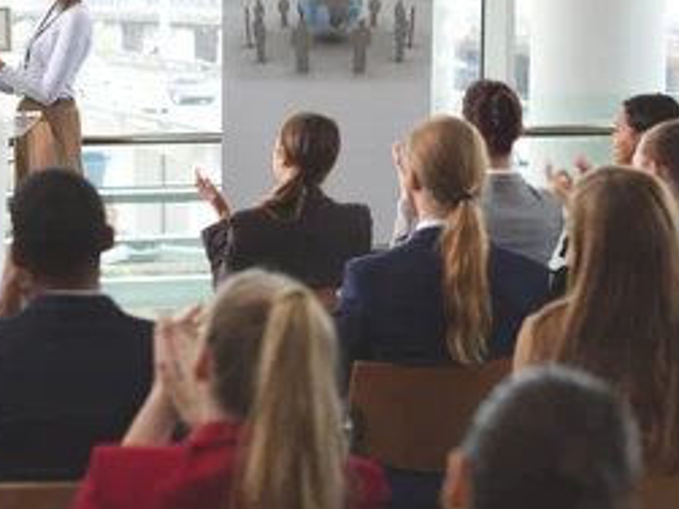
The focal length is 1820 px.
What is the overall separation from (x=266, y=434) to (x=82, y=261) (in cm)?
99

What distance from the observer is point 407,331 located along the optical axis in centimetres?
416

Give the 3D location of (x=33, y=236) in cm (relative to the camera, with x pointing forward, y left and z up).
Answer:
(328, 55, 3)

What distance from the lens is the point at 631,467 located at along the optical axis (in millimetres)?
1905

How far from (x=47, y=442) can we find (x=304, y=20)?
202 inches

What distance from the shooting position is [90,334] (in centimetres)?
315

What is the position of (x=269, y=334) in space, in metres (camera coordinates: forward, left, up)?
(2.42, 0.09, -0.11)

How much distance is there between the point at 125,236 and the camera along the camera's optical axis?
9523 millimetres

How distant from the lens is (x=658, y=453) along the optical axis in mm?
3375

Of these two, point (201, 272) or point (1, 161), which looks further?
point (201, 272)

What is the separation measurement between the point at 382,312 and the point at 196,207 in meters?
5.57

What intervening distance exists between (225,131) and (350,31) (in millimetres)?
725

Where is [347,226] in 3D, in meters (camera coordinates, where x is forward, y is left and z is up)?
(5.28, -0.02, 0.08)

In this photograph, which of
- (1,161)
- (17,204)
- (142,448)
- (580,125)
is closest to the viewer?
(142,448)

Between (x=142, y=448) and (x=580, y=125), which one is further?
(x=580, y=125)

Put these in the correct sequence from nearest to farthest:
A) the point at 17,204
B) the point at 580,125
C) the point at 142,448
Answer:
the point at 142,448 < the point at 17,204 < the point at 580,125

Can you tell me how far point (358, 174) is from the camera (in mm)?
8132

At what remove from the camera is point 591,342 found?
3.45m

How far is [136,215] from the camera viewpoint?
31.0ft

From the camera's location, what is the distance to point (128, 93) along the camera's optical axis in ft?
31.8

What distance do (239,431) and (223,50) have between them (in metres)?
5.55

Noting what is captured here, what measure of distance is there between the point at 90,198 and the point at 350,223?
198 centimetres

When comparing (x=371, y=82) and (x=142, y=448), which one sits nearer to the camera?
(x=142, y=448)
